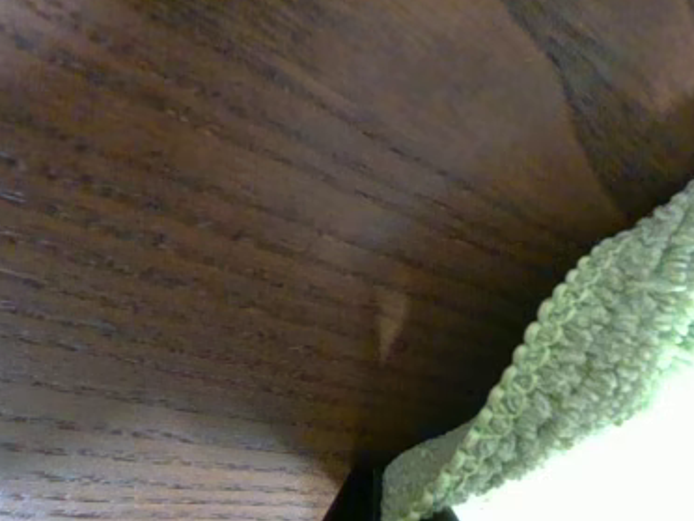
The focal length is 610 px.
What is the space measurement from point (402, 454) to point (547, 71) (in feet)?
0.194

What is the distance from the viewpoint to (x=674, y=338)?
0.254ft

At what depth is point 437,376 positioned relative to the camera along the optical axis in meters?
0.085

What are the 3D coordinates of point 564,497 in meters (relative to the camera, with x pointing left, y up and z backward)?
(-0.037, -0.041, -0.101)

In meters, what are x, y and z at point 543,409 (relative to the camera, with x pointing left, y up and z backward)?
(-0.027, -0.020, -0.081)

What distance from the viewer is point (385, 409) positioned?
0.085m

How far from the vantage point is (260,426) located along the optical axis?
0.252ft

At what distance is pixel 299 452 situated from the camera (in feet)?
0.273

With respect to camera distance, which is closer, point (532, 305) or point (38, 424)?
point (38, 424)

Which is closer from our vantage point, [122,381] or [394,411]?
[122,381]

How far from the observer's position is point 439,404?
0.089 m

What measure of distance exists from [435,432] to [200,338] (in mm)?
45

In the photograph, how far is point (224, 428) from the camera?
0.245ft

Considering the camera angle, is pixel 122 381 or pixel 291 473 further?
pixel 291 473

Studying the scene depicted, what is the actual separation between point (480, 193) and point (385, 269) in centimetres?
1.4

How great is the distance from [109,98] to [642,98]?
0.185 ft

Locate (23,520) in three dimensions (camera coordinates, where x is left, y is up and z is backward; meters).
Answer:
(0.038, -0.030, -0.071)

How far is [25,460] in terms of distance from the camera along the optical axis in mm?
66

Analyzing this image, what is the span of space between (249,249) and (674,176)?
57mm

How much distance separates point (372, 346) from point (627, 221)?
0.128 feet

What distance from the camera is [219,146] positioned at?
0.053 meters
